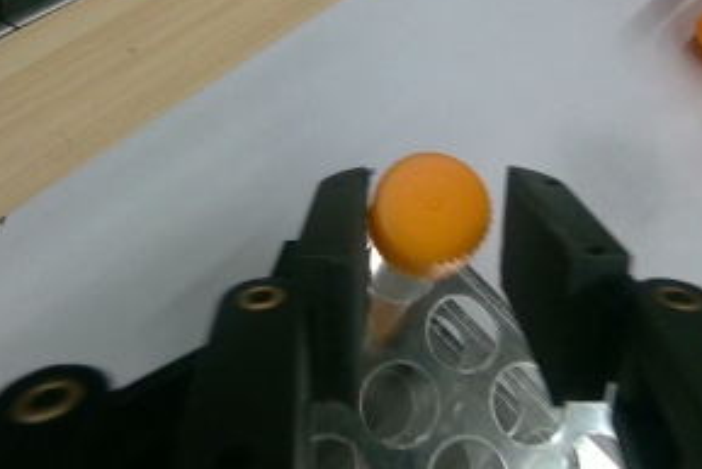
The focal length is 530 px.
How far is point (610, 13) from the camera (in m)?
0.290
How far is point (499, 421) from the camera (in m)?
0.127
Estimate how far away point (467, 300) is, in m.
0.138
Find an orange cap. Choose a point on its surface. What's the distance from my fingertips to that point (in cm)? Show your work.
Where the fingertips would meet: at (436, 207), depth: about 11.2 cm
Orange cap: at (428, 207), depth: about 7.4 cm
Forward = object depth - fingertip depth = 7.4 - 11.2 = -3.8 cm
Right of the fingertips: about -0.5 cm
Down from the fingertips: about -0.2 cm
Distance = sqrt(forward^2 + right^2 + down^2) = sqrt((-3.8)^2 + (-0.5)^2 + (-0.2)^2) = 3.8 cm
